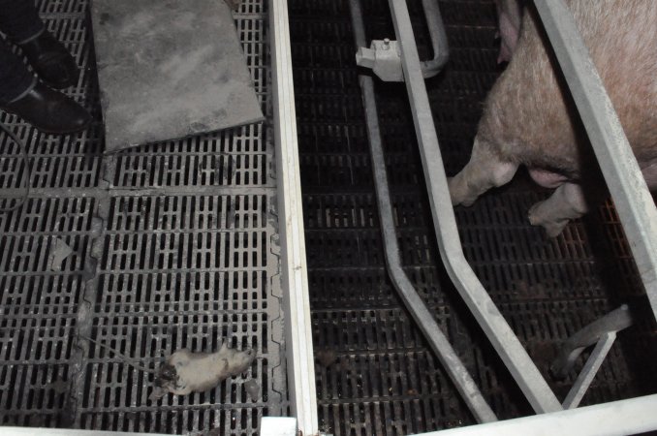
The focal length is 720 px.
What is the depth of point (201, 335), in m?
1.777
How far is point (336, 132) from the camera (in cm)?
231.3
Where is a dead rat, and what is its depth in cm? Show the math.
Location: (191, 369)
Endpoints: (84, 338), (249, 365)
Apparent size = √((249 − 84)² + (365 − 338)²) = 167 px
Physical size ≈ 40.3 cm
Depth = focal length × physical size ÷ apparent size = 720 × 40.3 ÷ 167 = 173.7 cm
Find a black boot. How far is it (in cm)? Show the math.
Location: (51, 61)
Endpoints: (32, 40), (73, 84)
Apparent size = √((73 − 32)² + (84 − 40)²) = 60 px
Physical size ≈ 17.0 cm
Depth = focal length × physical size ÷ apparent size = 720 × 17.0 ÷ 60 = 204.0 cm
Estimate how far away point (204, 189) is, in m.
1.943
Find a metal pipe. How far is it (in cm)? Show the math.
Location: (589, 338)
Endpoints: (550, 369), (628, 307)
Apparent size = √((628 − 550)² + (369 − 307)²) = 100 px
Physical size ≈ 24.5 cm
Depth = focal length × physical size ÷ apparent size = 720 × 24.5 ÷ 100 = 176.4 cm
